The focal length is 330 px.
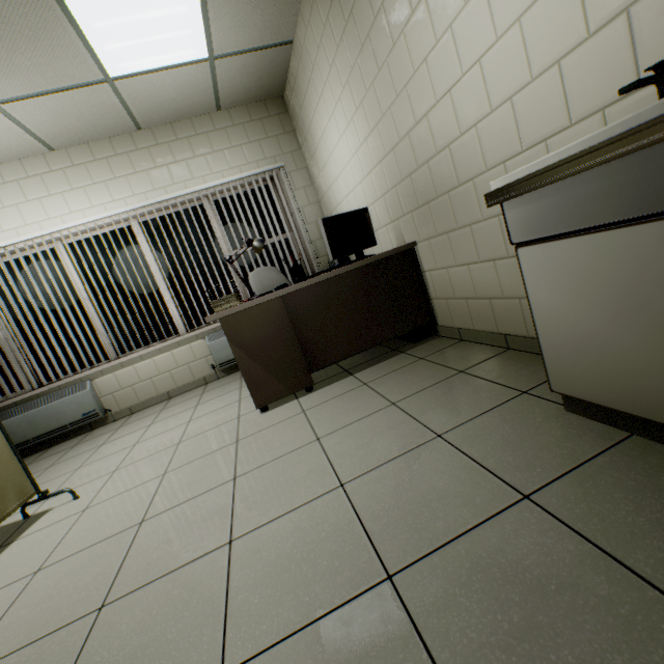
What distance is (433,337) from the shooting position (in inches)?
119

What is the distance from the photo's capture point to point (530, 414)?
1461 millimetres

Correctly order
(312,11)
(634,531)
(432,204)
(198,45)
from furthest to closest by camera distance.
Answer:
(198,45) > (312,11) > (432,204) > (634,531)

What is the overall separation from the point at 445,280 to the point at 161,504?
7.93 feet

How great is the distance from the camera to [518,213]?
3.92 feet

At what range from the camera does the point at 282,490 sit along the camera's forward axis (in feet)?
5.14

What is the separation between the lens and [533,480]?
1.11 meters

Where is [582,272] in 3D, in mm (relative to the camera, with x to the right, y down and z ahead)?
(806, -192, 1068)

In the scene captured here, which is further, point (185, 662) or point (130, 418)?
point (130, 418)

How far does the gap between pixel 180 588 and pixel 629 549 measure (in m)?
1.40

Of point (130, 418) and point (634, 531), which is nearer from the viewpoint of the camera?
point (634, 531)

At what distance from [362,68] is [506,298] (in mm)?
2088

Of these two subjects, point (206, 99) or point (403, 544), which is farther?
point (206, 99)

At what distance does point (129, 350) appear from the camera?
14.8 ft

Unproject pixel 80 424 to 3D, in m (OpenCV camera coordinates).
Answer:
(-3.16, 1.16, 4.16)

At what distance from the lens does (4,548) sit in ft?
6.52

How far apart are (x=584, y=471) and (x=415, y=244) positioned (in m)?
2.10

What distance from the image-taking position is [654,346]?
954 mm

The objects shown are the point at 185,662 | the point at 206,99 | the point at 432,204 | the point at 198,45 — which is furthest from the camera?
the point at 206,99

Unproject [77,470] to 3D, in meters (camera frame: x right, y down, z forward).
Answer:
(-2.25, 1.22, 2.93)

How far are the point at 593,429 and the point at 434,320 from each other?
1791mm

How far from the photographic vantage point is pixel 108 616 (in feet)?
3.91

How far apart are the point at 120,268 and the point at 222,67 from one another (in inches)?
106
